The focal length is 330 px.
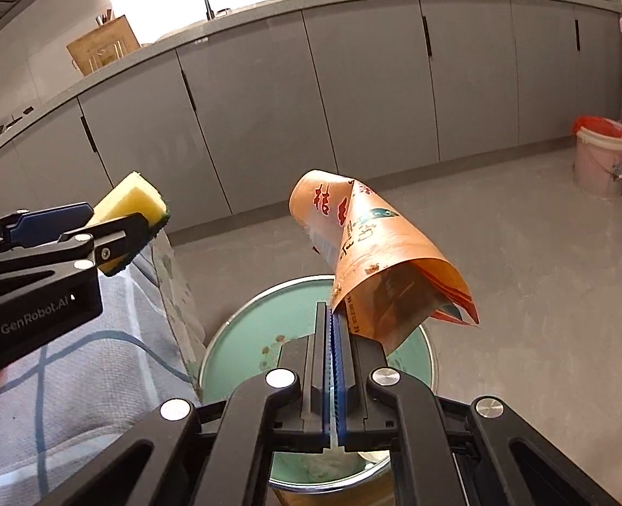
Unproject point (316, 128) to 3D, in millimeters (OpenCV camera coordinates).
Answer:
(16, -424, 1091)

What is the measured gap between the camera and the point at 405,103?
3.479ft

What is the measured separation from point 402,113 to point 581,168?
0.737 meters

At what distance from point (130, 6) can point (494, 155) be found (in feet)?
6.071

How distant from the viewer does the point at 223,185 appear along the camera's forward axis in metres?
1.177

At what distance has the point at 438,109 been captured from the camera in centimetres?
108.1

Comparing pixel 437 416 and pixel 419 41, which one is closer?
pixel 437 416

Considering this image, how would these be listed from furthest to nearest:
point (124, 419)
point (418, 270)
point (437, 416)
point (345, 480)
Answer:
point (345, 480)
point (124, 419)
point (418, 270)
point (437, 416)

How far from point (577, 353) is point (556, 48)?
122.5 centimetres

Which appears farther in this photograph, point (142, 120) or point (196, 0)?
point (196, 0)

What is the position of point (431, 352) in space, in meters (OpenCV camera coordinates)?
(0.098, 0.083, 0.255)

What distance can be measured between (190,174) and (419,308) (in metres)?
1.161

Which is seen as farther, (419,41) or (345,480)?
(419,41)

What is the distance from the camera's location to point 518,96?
105.6 cm

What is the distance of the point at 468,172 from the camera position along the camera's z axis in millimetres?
1248

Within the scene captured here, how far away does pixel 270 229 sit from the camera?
1255 mm

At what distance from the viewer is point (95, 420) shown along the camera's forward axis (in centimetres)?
15.7

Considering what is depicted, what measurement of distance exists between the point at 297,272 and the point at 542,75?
4.163 feet

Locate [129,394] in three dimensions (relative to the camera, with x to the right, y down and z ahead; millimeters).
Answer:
(-122, 97, 187)

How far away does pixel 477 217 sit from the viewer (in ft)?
3.348

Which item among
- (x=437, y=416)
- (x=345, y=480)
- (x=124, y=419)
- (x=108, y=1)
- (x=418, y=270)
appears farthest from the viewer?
(x=108, y=1)

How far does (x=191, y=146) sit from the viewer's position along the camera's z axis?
107.5 centimetres

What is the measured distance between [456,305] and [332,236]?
0.293 ft
